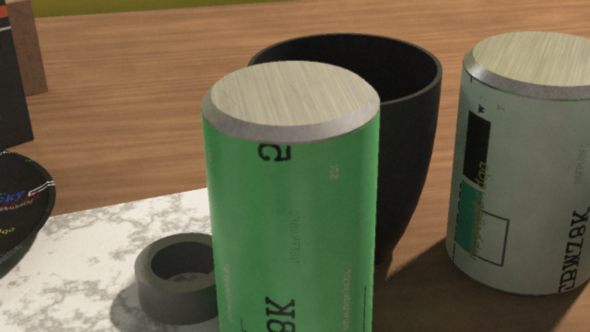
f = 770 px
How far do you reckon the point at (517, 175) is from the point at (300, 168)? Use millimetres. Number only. 121
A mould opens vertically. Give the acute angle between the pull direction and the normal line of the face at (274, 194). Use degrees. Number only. 90
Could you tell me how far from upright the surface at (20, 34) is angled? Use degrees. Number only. 0
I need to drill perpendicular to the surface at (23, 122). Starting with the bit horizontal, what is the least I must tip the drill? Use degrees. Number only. 0
